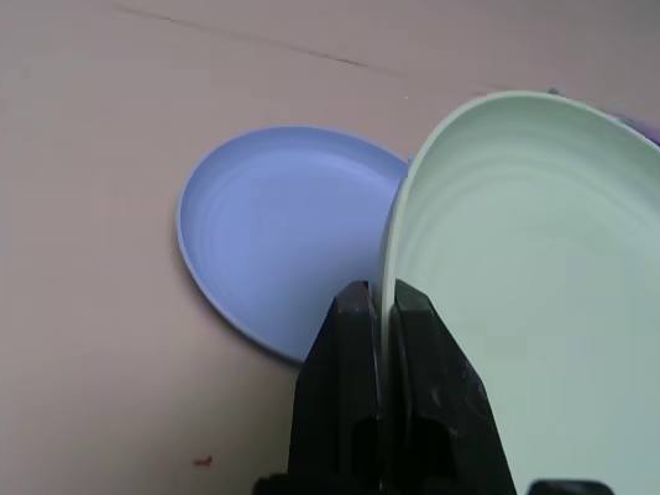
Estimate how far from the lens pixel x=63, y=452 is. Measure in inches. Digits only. 8.2
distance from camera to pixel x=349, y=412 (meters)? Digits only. 0.077
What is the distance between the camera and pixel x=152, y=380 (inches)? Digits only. 9.3
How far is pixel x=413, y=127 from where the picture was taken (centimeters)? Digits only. 43.4
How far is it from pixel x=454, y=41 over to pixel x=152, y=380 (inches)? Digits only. 20.3
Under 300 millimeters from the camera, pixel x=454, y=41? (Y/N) N
